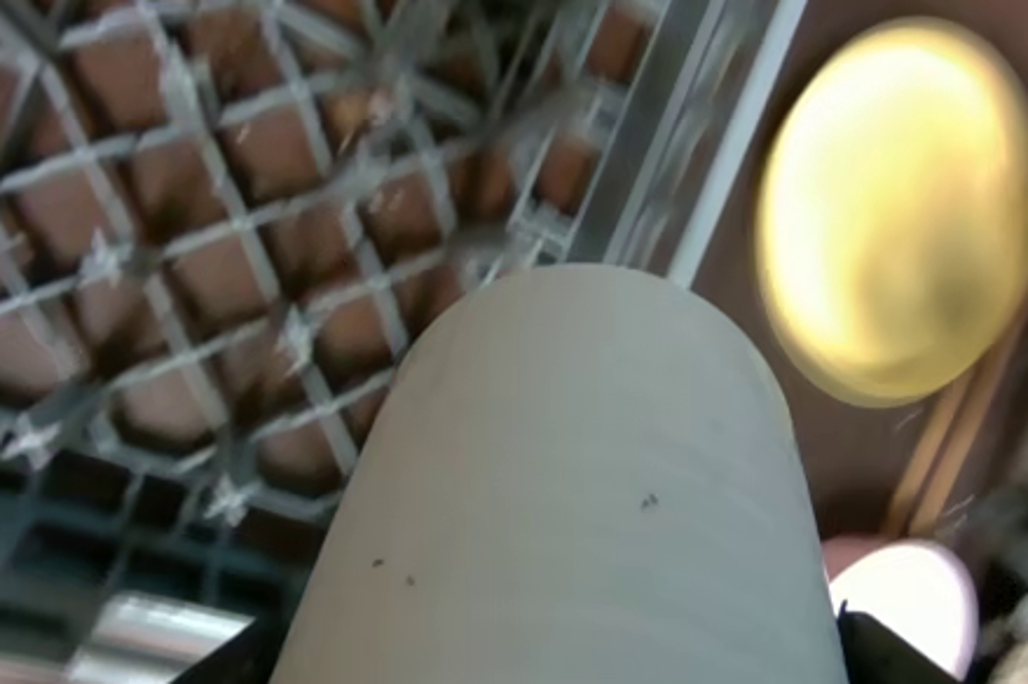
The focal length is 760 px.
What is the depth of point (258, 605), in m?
0.30
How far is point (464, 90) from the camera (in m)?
0.31
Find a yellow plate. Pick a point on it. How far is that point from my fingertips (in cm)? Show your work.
Where the fingertips would meet: at (539, 662), depth ≈ 9.5 cm
Yellow plate: at (902, 193), depth ≈ 41.9 cm
Ahead = object depth - fingertip depth = 41.9 - 9.5 = 32.4 cm
Right of the fingertips ≈ 19.8 cm
Down from the fingertips ≈ -14.4 cm
Total distance = sqrt(ahead^2 + right^2 + down^2) = sqrt(32.4^2 + 19.8^2 + (-14.4)^2) = 40.6 cm
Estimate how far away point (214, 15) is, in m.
0.27
